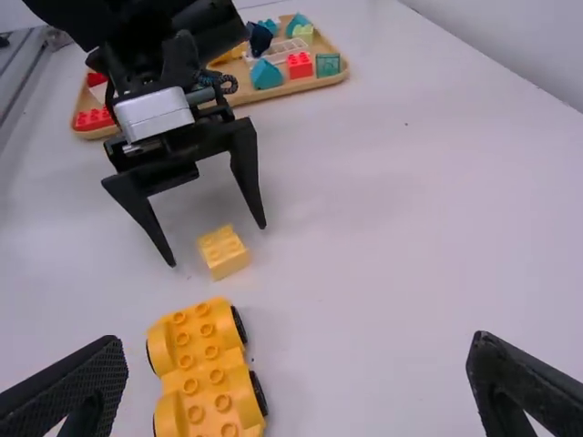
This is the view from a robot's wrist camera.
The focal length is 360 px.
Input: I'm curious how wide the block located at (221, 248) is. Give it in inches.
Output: 1.2 in.
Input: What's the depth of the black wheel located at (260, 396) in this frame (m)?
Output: 0.207 m.
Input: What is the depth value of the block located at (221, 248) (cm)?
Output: 28.5 cm.
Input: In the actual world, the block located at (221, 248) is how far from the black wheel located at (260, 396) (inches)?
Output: 4.7 in.
